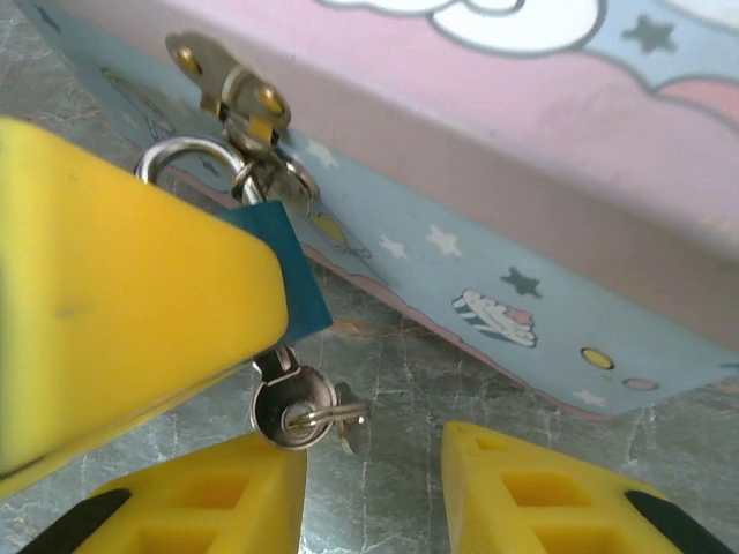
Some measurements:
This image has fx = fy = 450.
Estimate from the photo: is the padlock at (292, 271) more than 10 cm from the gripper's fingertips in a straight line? no
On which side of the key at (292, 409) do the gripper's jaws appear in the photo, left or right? right
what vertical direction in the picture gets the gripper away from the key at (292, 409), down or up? down
